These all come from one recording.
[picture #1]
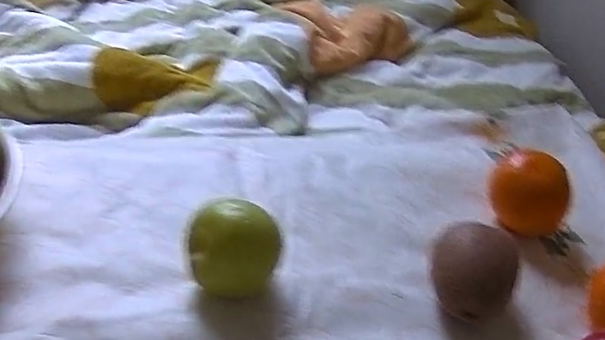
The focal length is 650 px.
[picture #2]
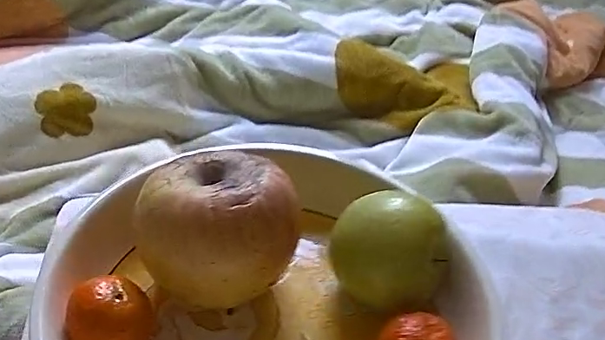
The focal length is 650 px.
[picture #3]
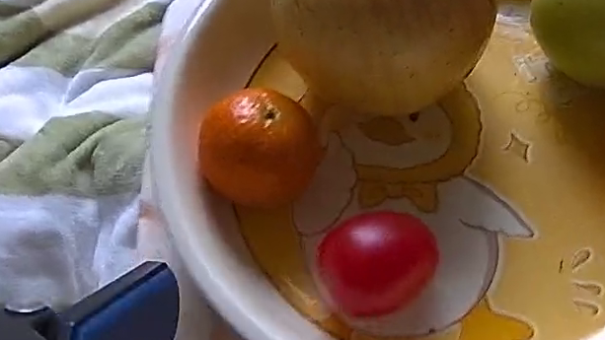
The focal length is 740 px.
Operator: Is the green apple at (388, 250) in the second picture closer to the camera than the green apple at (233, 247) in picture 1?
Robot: Yes
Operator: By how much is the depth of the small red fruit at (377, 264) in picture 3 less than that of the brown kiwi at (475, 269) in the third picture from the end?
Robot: 13.1 cm
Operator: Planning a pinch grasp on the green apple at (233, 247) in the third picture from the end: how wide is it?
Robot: 4.9 cm
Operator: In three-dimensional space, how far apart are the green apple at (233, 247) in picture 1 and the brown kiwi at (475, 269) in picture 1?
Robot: 12.8 cm
